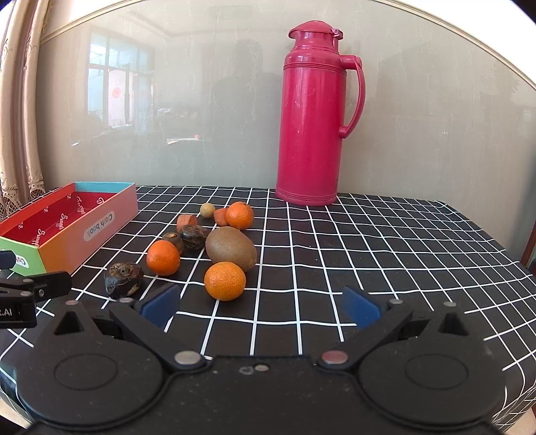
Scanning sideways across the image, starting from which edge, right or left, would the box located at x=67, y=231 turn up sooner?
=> left
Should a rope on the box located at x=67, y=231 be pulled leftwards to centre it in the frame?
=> no
